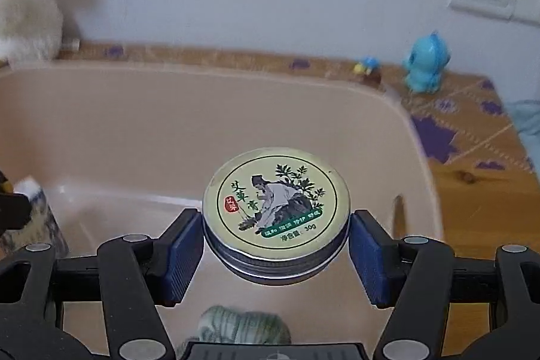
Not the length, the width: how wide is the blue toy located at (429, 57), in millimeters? 43
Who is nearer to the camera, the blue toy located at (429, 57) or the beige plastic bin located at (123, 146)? beige plastic bin
